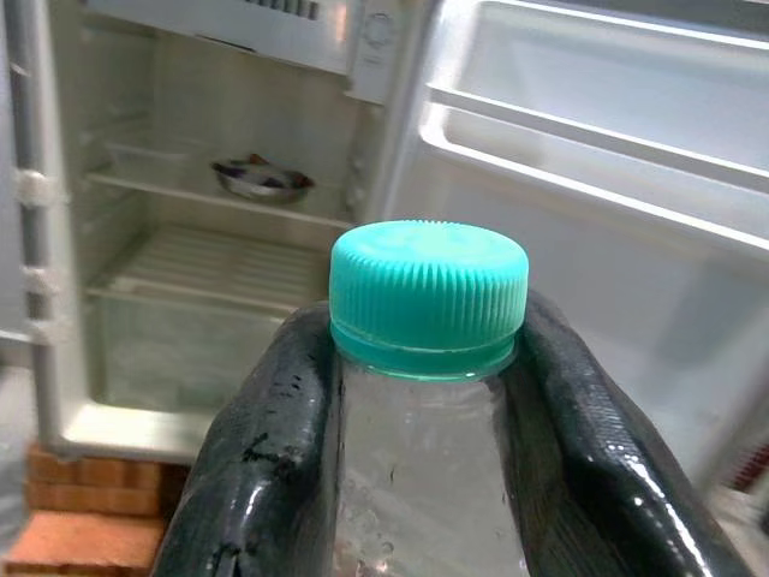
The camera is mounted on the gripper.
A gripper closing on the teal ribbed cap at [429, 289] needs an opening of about 0.030 m.
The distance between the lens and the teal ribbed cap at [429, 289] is 0.065 m.
